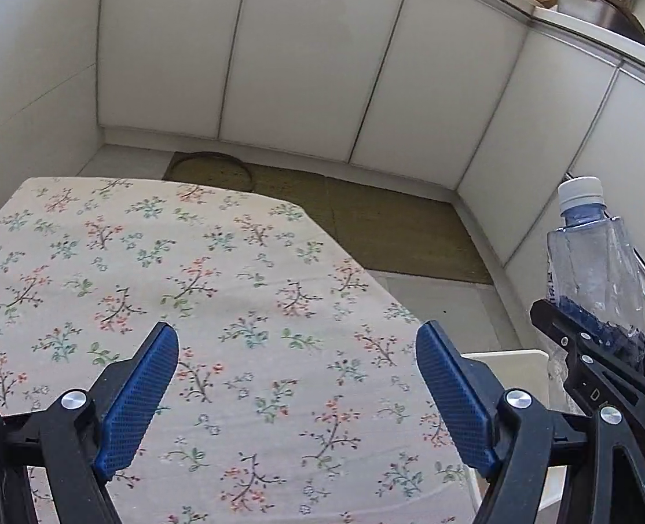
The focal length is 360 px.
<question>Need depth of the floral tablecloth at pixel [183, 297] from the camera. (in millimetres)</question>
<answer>Around 359 mm.</answer>
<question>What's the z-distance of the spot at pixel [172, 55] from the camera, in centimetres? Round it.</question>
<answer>Around 76 cm.</answer>
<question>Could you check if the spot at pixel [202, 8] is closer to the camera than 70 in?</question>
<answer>Yes.</answer>
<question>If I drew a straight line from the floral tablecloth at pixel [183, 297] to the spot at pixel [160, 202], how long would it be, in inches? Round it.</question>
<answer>Around 6 in.</answer>
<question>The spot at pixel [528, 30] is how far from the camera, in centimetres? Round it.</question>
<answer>Around 76 cm.</answer>
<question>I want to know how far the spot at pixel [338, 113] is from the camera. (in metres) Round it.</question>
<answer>Around 0.94 m.</answer>
